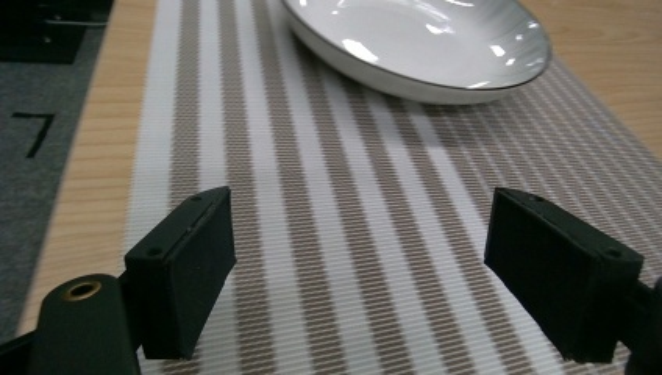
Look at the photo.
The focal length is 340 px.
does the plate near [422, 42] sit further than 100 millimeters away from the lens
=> yes
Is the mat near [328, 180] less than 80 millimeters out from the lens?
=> no
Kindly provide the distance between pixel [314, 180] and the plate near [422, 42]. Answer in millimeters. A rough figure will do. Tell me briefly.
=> Roughly 157 millimeters.
